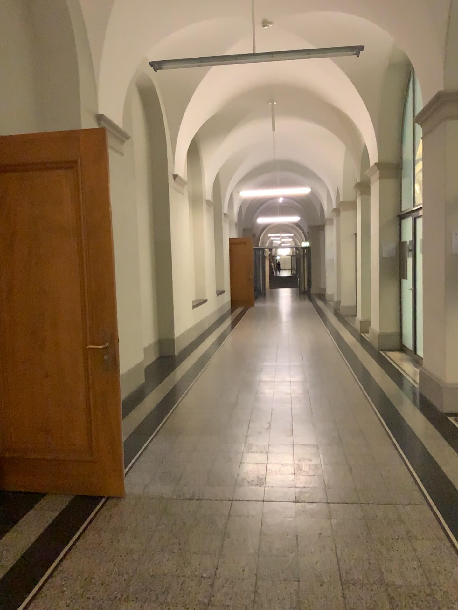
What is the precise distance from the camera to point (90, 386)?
10.8ft

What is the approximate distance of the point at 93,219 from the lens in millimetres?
3205

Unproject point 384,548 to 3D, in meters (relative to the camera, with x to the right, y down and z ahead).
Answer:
(0.80, 1.27, 2.66)

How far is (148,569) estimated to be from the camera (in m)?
2.53

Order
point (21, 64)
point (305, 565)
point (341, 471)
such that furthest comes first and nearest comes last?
point (21, 64), point (341, 471), point (305, 565)

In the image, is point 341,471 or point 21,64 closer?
point 341,471

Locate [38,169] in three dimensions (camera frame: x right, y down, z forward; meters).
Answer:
(-1.23, -0.86, 3.27)

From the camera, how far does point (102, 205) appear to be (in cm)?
320

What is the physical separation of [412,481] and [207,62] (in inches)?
131

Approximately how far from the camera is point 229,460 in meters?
3.89

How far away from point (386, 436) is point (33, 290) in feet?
9.84

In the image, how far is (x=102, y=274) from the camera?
3219 mm

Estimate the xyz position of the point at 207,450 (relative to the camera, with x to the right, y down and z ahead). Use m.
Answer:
(-0.18, 1.18, 4.10)

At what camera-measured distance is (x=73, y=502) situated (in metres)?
3.24

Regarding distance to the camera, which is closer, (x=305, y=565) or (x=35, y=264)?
(x=305, y=565)

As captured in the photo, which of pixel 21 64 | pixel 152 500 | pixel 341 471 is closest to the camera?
pixel 152 500

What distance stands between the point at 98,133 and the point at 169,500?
7.72ft

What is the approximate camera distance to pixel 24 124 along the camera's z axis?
4.53 m

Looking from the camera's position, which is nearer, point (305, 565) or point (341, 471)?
point (305, 565)

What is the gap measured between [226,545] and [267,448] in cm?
142

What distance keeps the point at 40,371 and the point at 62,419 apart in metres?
0.35

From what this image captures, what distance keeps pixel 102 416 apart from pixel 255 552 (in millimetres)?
1270

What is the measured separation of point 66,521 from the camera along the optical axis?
3.01 m
